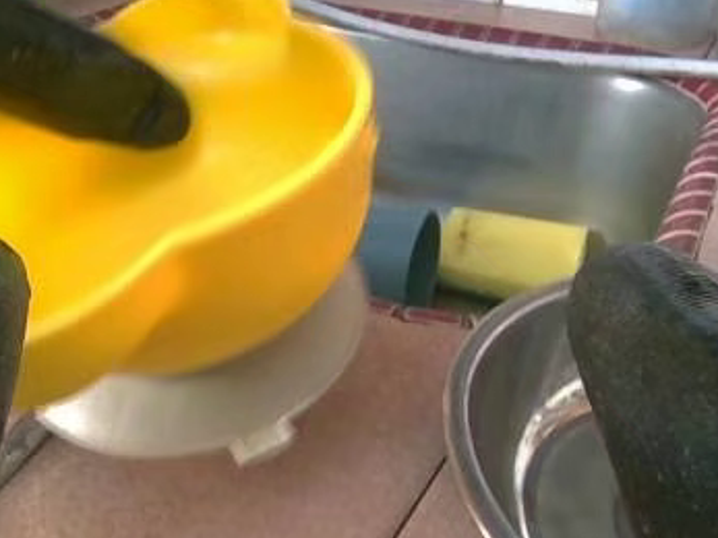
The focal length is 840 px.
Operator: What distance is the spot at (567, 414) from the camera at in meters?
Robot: roughly 0.221 m
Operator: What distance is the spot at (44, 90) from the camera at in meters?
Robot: roughly 0.194 m
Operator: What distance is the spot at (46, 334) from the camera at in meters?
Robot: roughly 0.126 m
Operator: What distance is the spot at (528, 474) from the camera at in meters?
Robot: roughly 0.201 m
